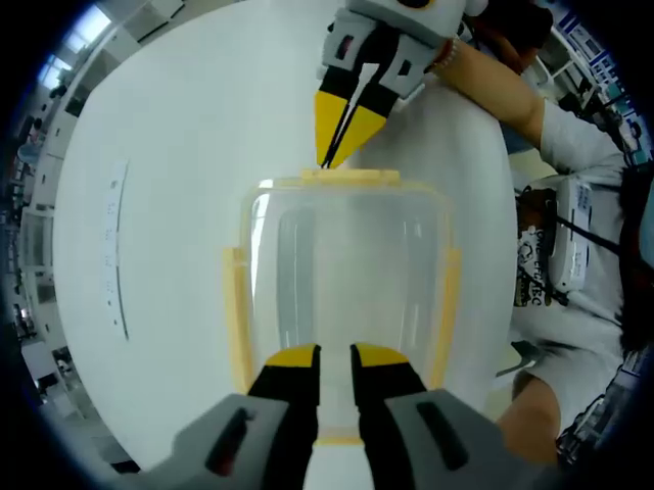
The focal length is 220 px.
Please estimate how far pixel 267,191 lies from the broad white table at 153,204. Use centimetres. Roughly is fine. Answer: 17 cm
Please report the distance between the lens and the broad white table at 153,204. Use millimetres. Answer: 206 mm
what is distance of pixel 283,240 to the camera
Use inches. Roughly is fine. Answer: 8 in
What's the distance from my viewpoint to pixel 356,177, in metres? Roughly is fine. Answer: 0.12 m
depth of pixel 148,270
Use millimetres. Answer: 205 mm
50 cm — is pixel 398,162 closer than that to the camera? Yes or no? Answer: Yes
